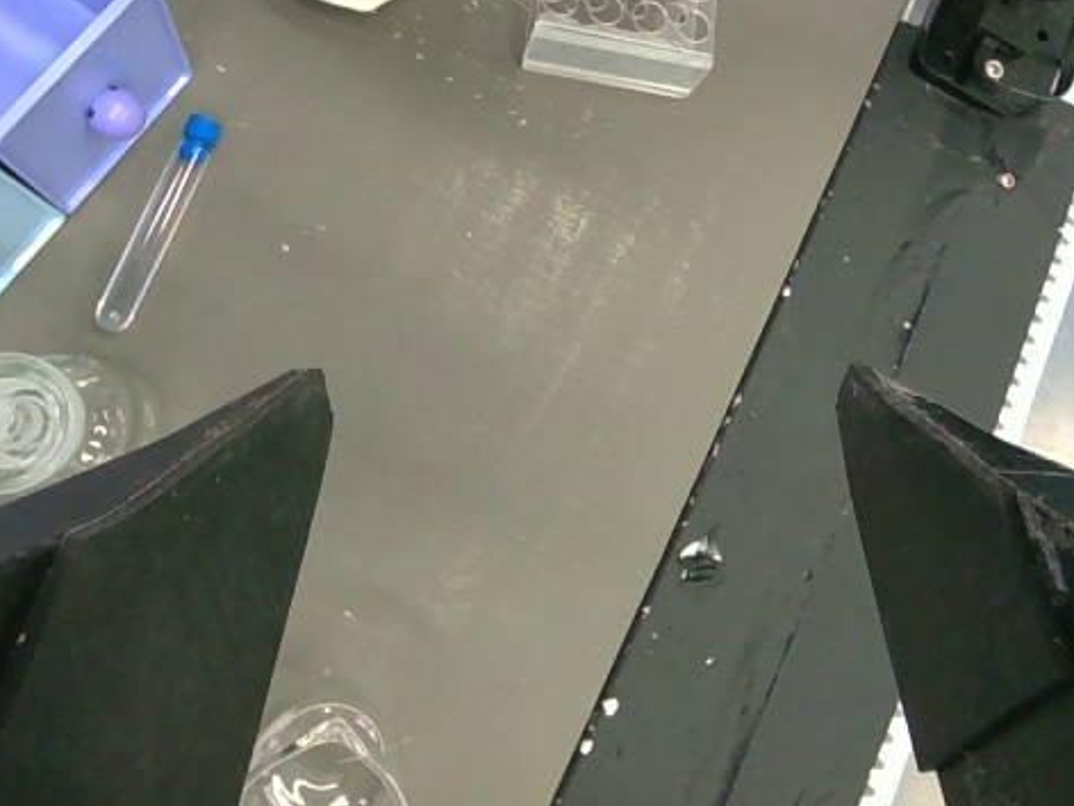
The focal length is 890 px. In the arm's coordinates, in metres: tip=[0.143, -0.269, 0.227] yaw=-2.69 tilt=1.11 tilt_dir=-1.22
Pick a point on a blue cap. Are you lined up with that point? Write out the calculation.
Blue cap: pixel (205, 130)
Going straight down, the gripper lands at: (478, 446)
Offset right in the image ≈ -0.111 m
Offset up in the image ≈ 0.118 m
Image right, in the arm's axes = (cos(yaw), sin(yaw)) = (cos(-2.69), sin(-2.69)) = (-0.900, -0.436)
Image up, in the arm's axes = (-sin(yaw), cos(yaw)) = (0.436, -0.900)
Move = offset right · image right + offset up · image up = -0.111 · (-0.900, -0.436) + 0.118 · (0.436, -0.900) = (0.151, -0.058) m
New position = tip + move = (0.143, -0.269) + (0.151, -0.058) = (0.294, -0.327) m
Distance to move = √(0.151² + (-0.058)²) = 0.162 m
Lined up (within 0.02 m)? 0.162 ≥ 0.02, so no
